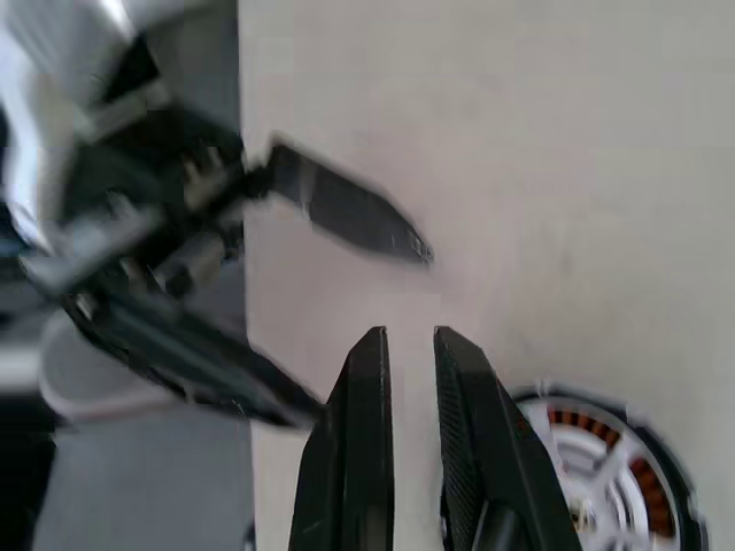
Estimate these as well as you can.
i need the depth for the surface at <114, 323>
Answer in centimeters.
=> It's about 12.3 centimeters away.
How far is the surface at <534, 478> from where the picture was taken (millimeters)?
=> It's about 63 millimeters away.
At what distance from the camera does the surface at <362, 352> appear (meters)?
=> Roughly 0.084 meters from the viewpoint.
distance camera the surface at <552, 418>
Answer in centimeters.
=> I'd say 17.4 centimeters.
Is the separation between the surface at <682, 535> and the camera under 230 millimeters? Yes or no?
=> yes
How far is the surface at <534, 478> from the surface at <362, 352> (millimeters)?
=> The distance is about 35 millimeters.
